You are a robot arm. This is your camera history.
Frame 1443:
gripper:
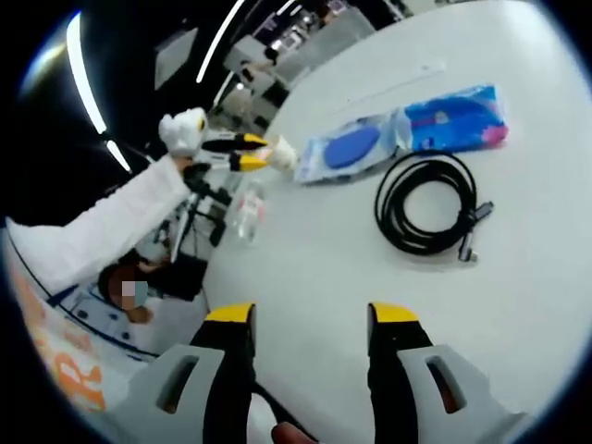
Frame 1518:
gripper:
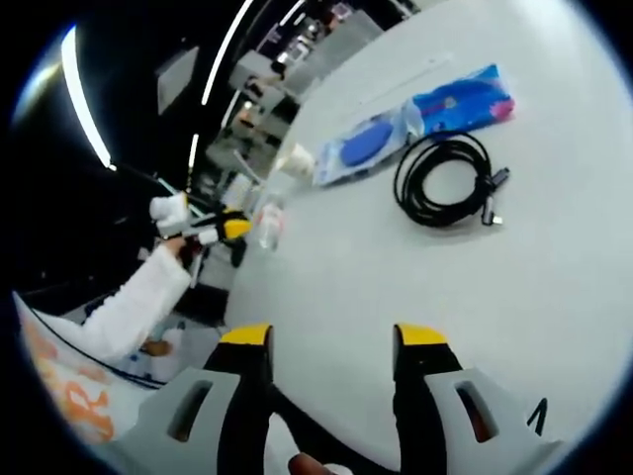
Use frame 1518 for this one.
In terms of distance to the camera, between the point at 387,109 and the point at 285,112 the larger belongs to the point at 285,112.
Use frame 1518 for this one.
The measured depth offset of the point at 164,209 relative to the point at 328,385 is 0.086 m.
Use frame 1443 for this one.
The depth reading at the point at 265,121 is 3.852 m.
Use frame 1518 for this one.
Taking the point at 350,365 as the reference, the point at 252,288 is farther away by 0.290 m.
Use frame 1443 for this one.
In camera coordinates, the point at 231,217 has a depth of 0.631 m.
